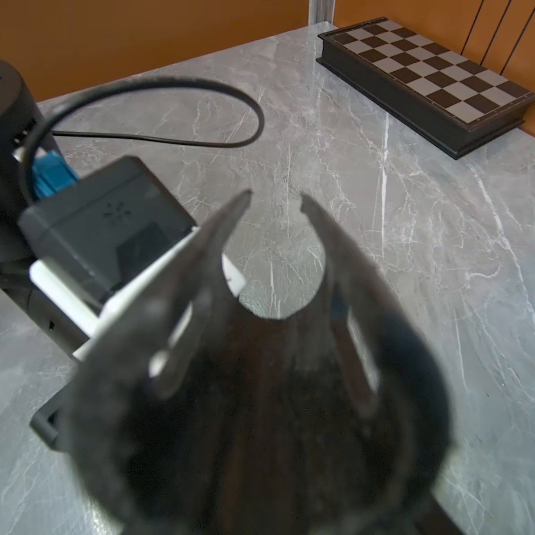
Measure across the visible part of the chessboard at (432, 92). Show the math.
Real size ≈ 32.5 cm
Edges: (321, 34), (505, 130)
Apparent size = √((505 − 321)² + (130 − 34)²) = 208 px
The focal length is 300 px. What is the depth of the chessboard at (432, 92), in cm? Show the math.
Depth = focal length × real size ÷ apparent size = 300 × 32.5 ÷ 208 = 46.9 cm
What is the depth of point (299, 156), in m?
0.393
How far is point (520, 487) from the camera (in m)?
0.203
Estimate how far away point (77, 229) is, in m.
0.068
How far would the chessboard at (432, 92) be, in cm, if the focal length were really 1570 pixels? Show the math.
Depth = focal length × real size ÷ apparent size = 1570 × 32.5 ÷ 208 = 245.3 cm
